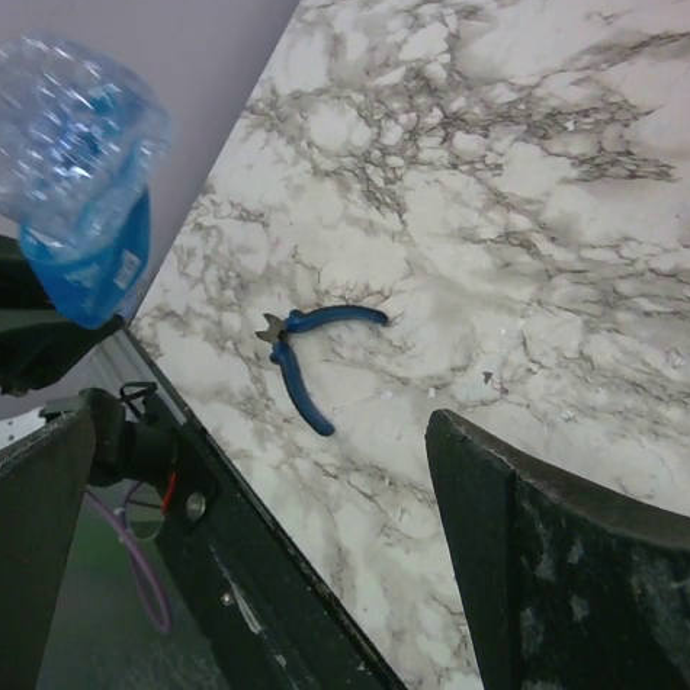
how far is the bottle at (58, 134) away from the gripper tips 0.113 meters
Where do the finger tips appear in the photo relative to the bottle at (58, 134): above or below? below
